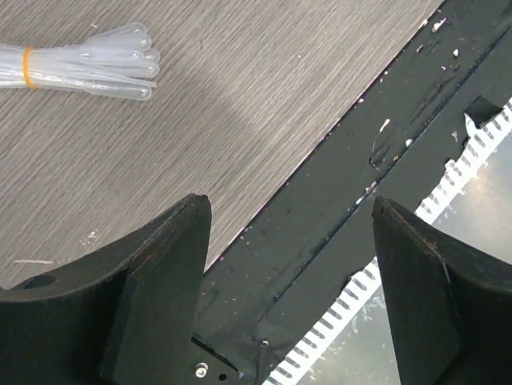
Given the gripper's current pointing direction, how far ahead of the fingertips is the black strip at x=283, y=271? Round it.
0.06 m

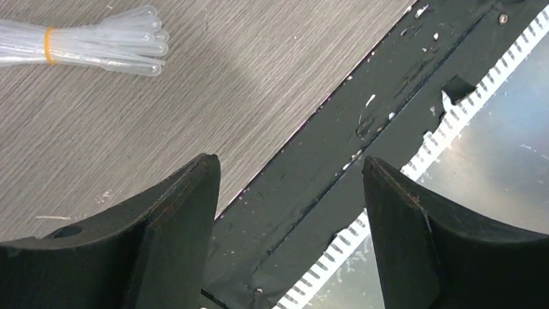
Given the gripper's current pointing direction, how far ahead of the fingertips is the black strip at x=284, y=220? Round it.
0.06 m

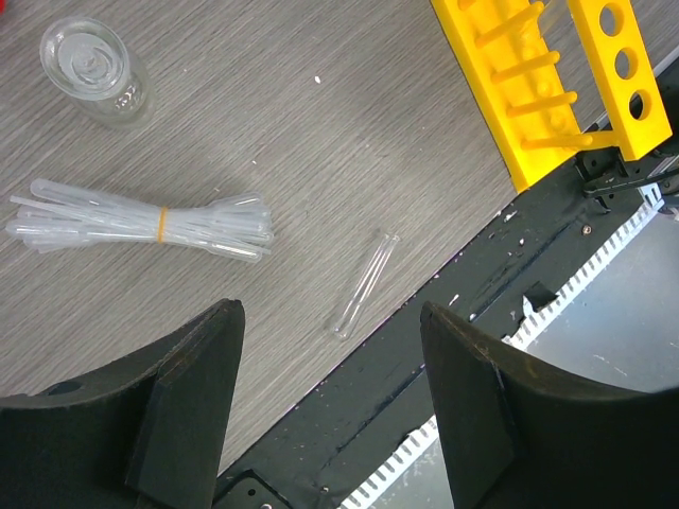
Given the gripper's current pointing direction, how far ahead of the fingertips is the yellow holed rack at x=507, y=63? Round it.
0.26 m

